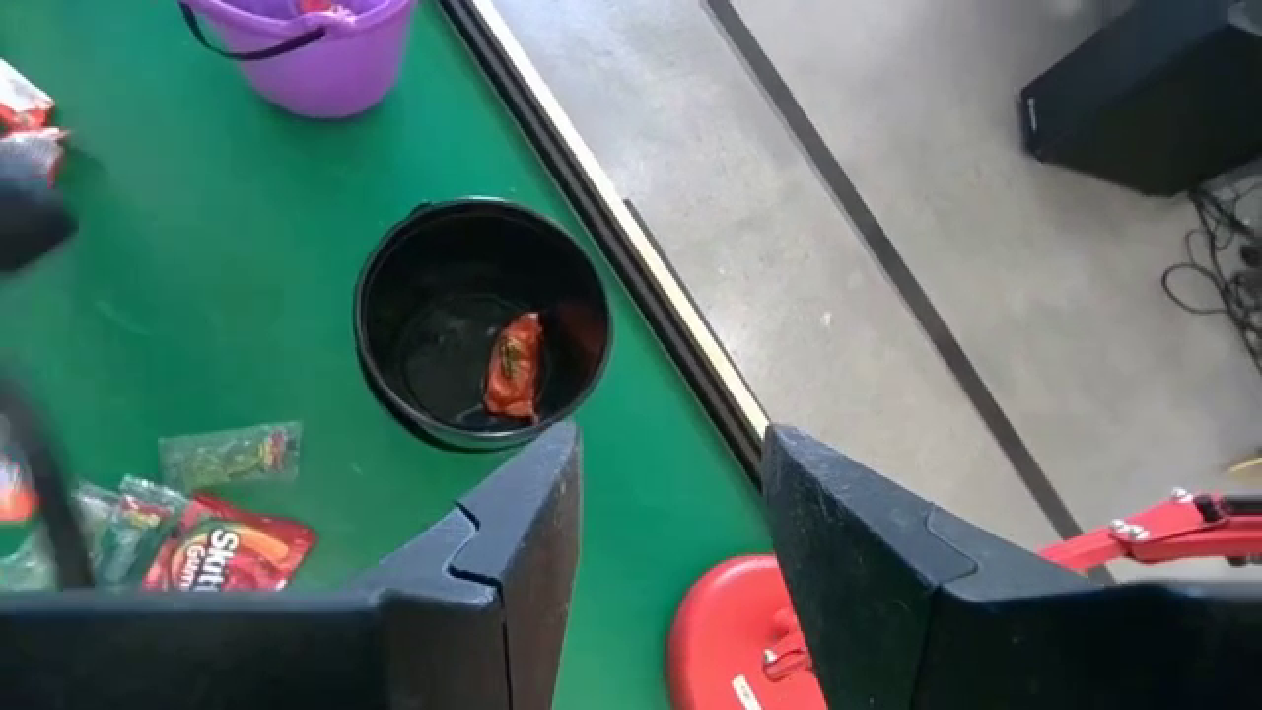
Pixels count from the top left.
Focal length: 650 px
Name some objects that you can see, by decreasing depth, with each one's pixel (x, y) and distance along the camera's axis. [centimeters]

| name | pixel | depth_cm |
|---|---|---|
| black speaker box | [1166, 97] | 169.9 |
| black bucket | [432, 300] | 46.7 |
| red candy packet | [513, 367] | 46.4 |
| red round base | [728, 638] | 45.0 |
| purple bucket | [310, 64] | 40.6 |
| clear plastic wrapper | [192, 462] | 40.4 |
| red candy packet | [215, 545] | 38.5 |
| clear plastic wrapper | [144, 513] | 38.0 |

